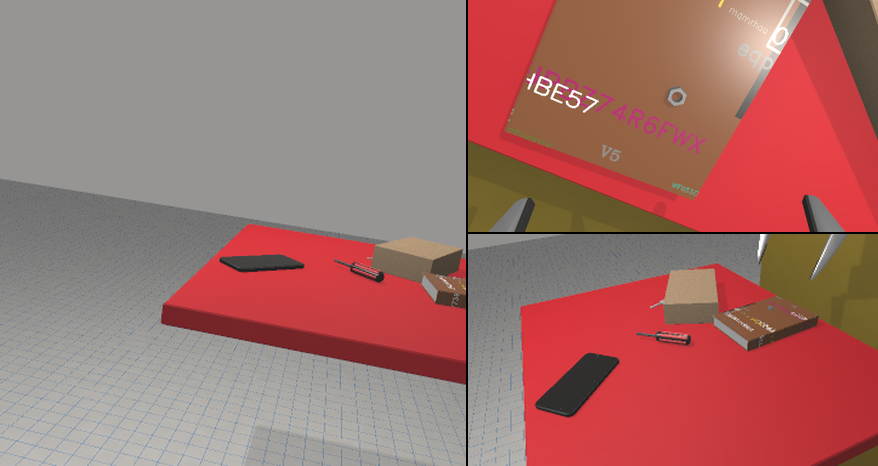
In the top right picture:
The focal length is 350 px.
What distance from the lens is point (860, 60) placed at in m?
0.211

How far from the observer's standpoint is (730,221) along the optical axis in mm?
265

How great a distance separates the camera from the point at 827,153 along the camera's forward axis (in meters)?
0.255

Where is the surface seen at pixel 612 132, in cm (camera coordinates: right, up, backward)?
(-3.5, -1.0, -20.5)

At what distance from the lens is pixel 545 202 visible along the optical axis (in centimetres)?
50.2

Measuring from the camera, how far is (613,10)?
0.601 feet

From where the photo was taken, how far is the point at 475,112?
0.217 meters

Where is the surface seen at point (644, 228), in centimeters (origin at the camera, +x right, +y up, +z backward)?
(-4.5, -18.4, -56.7)

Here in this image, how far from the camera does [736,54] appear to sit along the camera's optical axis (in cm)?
19.8

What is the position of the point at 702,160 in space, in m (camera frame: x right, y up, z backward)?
(0.019, -0.029, -0.218)

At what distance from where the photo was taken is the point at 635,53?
0.628ft

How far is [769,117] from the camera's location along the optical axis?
0.239m
